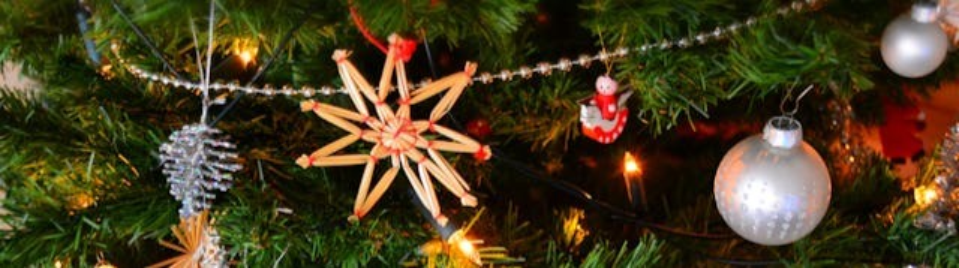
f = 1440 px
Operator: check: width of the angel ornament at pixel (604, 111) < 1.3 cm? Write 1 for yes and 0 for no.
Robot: 0
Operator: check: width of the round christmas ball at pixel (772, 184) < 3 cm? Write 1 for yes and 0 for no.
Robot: 0
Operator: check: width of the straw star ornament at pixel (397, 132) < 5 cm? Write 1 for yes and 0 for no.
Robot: 0
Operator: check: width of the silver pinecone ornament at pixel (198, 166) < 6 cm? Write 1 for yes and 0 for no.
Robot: 1
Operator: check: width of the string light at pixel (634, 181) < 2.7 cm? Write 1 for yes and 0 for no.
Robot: 1
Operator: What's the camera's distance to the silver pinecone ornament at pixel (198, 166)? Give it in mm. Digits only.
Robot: 730
